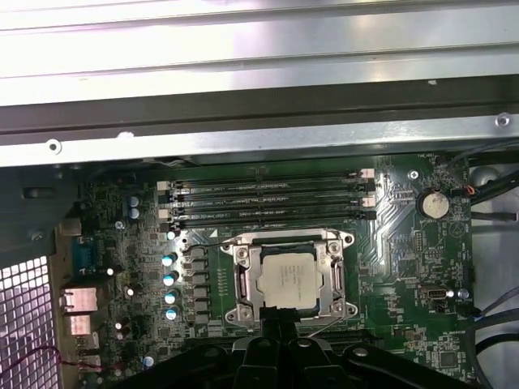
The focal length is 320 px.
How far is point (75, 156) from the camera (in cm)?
10.0
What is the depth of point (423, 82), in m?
0.097
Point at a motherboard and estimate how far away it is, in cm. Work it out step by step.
Pixel: (355, 242)
Edge pixels: (74, 273), (472, 266)
Apparent size = √((472 - 74)² + (273 - 266)²) = 398 px
Actual size ≈ 30.7 cm
Distance from the camera = focal length · actual size / apparent size = 320 · 30.7 / 398 = 24.7 cm
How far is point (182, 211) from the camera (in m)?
0.247
